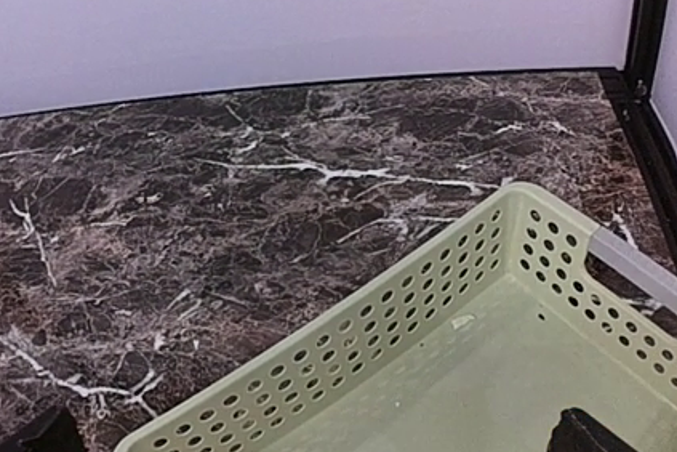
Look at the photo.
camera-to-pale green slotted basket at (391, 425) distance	0.31 m
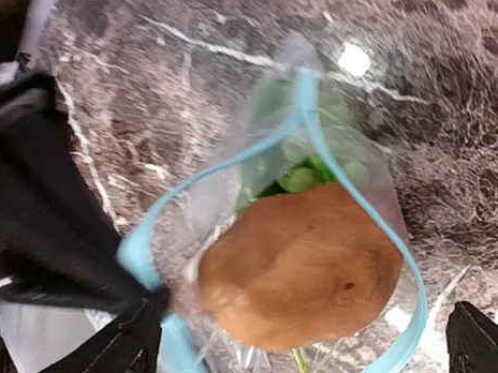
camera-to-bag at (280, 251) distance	0.12 m
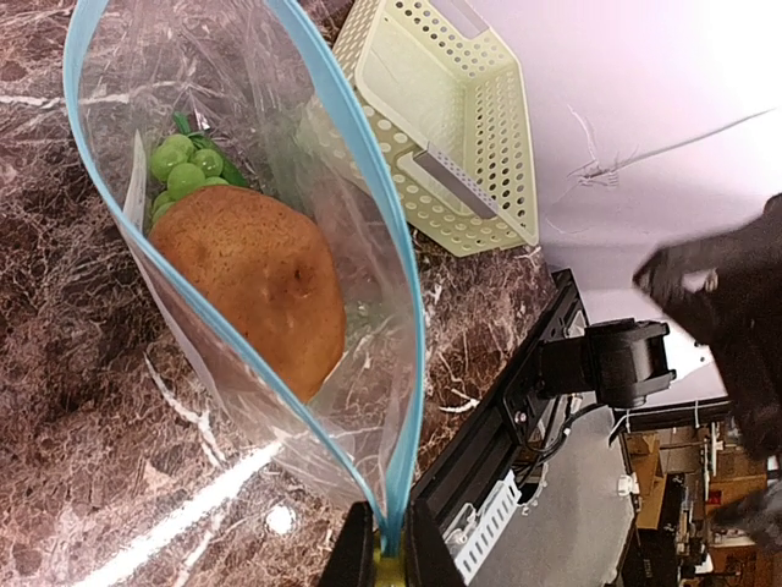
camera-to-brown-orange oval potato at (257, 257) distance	0.13 m
